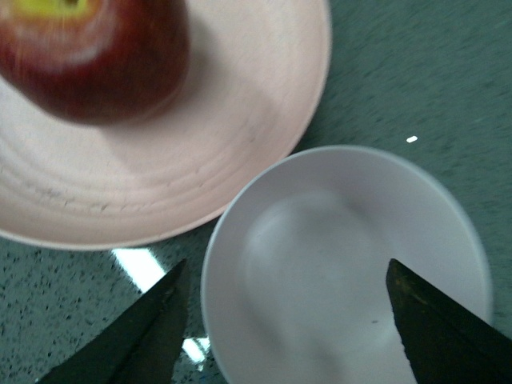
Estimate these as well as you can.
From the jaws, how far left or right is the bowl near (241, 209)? left by 14 mm
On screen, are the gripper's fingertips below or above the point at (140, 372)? above
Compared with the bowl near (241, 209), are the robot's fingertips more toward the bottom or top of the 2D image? bottom
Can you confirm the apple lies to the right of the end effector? no
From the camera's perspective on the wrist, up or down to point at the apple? up
